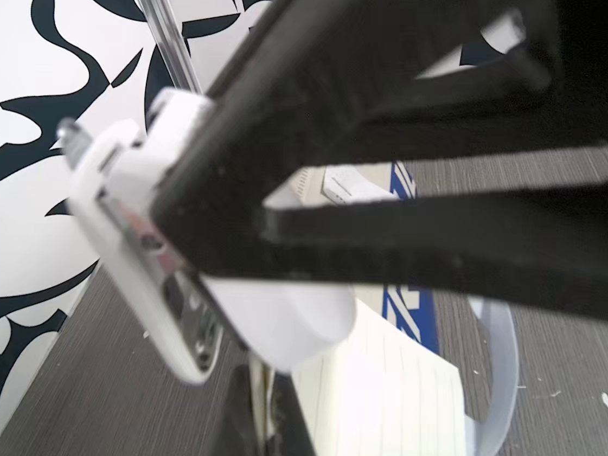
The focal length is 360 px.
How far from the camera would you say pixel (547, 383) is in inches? roughly 12.6in
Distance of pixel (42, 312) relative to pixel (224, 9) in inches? roughly 18.7in
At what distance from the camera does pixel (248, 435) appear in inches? roughly 3.0in
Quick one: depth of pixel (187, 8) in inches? roughly 21.2in
